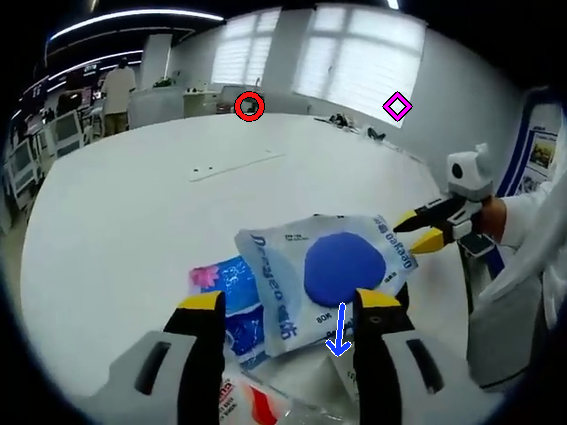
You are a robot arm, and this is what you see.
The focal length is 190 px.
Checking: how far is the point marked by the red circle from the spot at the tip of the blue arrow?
Around 3.218 metres.
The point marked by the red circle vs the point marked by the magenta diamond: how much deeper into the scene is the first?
Around 0.905 metres.
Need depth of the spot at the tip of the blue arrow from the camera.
Around 0.107 metres.
